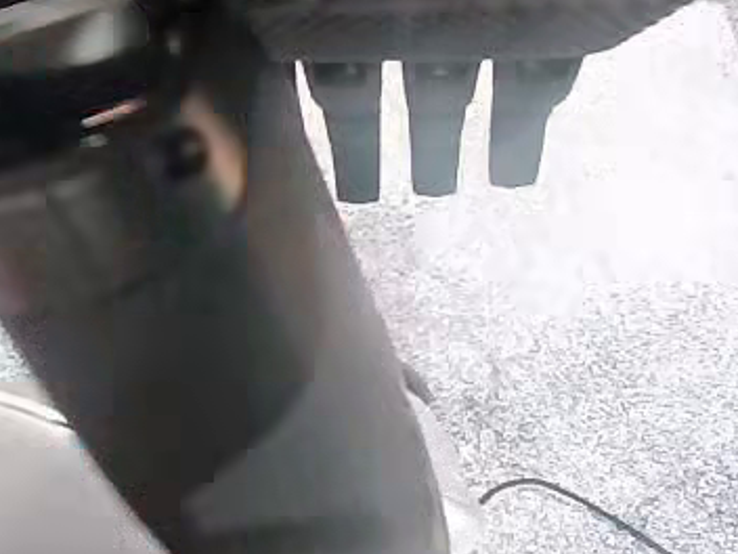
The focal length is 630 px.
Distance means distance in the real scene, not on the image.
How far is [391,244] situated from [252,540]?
56.1 cm

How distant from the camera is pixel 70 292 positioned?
0.056 meters

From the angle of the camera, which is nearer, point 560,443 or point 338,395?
point 338,395

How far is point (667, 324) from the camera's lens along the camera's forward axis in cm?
56.0

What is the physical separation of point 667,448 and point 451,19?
570mm

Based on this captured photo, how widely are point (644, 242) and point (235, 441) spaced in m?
0.569

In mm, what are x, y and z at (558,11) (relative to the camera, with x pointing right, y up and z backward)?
(18, 26, -59)

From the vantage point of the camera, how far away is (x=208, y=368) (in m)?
0.063

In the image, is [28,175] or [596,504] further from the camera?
[596,504]

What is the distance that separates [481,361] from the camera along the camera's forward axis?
0.584 m

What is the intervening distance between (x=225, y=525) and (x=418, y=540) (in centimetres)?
2.6

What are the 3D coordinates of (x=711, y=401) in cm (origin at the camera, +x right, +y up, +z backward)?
(29.4, -10.6, -54.3)

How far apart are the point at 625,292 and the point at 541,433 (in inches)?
5.82

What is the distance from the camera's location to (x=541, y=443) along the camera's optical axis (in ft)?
1.852

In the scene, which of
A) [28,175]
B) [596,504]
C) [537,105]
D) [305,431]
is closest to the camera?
[28,175]

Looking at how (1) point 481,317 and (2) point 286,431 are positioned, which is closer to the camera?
(2) point 286,431

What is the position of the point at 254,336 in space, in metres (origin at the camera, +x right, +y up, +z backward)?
(-0.012, -0.006, -0.063)

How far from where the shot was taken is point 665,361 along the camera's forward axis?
55.6cm

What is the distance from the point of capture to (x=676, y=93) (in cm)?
58.9

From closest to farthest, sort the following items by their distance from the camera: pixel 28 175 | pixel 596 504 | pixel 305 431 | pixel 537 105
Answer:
pixel 28 175
pixel 305 431
pixel 537 105
pixel 596 504

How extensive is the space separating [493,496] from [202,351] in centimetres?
57.9

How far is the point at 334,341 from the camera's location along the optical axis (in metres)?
0.070

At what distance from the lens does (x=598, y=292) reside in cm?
57.2
